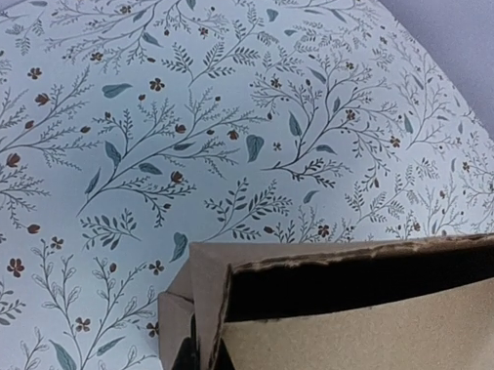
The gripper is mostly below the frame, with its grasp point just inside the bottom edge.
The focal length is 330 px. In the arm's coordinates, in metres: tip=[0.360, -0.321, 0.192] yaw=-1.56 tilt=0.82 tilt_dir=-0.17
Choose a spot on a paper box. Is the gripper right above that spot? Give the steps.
Paper box: pixel (364, 330)
Going straight down, the gripper lands at: (203, 353)
Offset right in the image ~ 0.066 m
Offset up in the image ~ 0.002 m
Image right, in the arm's axes = (cos(yaw), sin(yaw)) = (cos(-1.56), sin(-1.56)) = (0.011, -1.000)
Image up, in the arm's axes = (-sin(yaw), cos(yaw)) = (1.000, 0.011)
Move = offset right * image right + offset up * image up = 0.066 * (0.011, -1.000) + 0.002 * (1.000, 0.011) = (0.003, -0.066) m
Goal = tip + move = (0.360, -0.321) + (0.003, -0.066) = (0.363, -0.387) m
Length of the move = sqrt(0.003**2 + (-0.066)**2) = 0.066 m
Lined up (within 0.02 m)? 0.066 >= 0.02, so no
